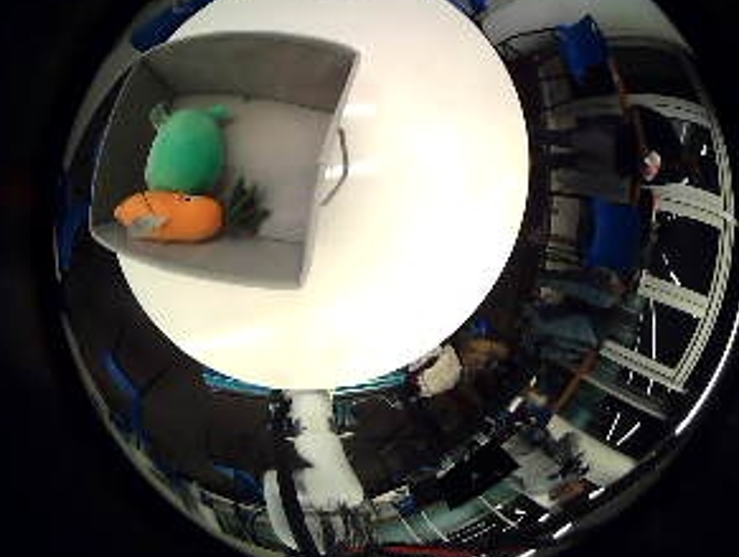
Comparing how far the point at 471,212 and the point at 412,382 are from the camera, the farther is the point at 412,382.
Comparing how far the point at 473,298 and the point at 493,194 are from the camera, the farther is the point at 473,298.
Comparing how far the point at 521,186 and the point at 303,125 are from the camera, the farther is the point at 521,186.
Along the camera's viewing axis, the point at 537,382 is 948 mm out.
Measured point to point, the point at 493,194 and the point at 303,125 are 441 mm apart.
